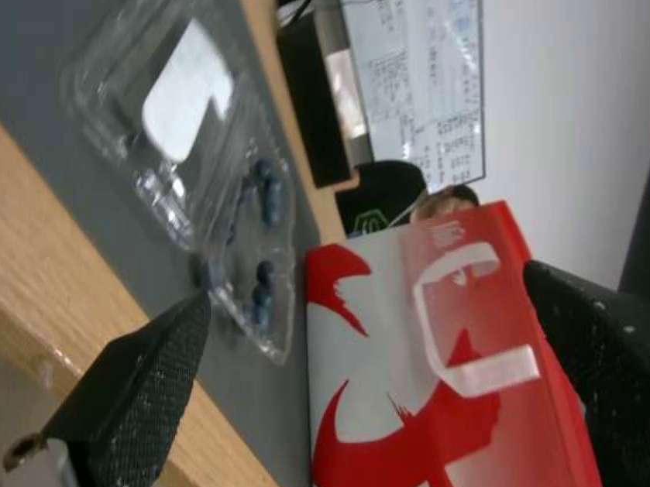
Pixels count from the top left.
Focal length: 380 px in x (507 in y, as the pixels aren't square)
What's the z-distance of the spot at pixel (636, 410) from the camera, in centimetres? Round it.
7 centimetres

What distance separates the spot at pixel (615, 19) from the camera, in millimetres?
2427 millimetres

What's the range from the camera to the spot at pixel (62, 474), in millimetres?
61 millimetres

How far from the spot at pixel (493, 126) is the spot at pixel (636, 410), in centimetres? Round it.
306 centimetres

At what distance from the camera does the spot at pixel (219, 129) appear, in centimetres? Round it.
36 centimetres

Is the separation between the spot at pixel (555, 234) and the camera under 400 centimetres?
yep

